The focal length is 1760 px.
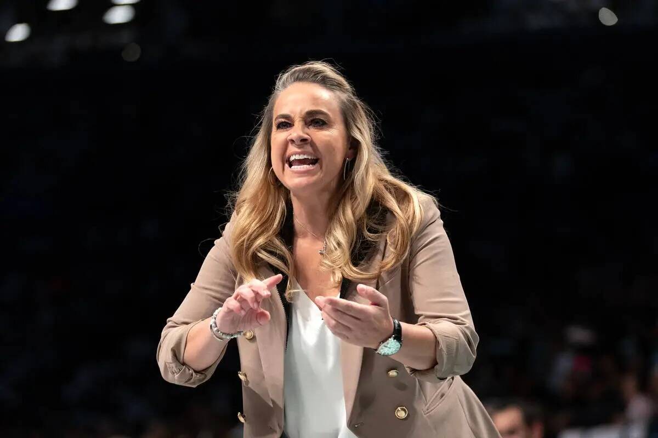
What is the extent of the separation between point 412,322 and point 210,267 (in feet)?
1.44

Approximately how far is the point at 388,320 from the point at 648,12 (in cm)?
944

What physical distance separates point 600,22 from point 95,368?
4.27 m

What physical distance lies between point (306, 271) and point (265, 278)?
12 cm

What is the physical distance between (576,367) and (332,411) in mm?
6816

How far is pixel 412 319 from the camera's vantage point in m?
3.54

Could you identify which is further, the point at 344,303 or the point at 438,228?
the point at 438,228

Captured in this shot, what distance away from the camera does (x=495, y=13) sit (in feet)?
40.5

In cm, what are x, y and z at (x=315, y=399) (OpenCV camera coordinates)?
(-3, 36, 347)

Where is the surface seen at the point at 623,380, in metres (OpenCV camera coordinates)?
(1.56, 0.86, 9.37)

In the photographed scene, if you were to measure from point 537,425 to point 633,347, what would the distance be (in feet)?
15.7

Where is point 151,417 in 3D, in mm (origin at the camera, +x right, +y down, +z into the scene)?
(-1102, 1231, 10930)

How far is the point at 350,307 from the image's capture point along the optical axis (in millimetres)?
2852

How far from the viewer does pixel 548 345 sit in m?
10.9

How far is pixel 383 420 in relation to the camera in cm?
337

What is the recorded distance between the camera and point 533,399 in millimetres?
9625

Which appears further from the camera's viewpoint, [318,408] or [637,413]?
[637,413]

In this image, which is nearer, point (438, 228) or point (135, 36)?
point (438, 228)

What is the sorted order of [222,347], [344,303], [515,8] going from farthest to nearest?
[515,8], [222,347], [344,303]

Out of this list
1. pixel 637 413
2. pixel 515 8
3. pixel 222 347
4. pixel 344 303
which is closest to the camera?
pixel 344 303

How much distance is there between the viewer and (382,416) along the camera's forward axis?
337cm

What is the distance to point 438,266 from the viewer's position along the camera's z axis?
340 cm

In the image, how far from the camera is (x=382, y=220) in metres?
3.63
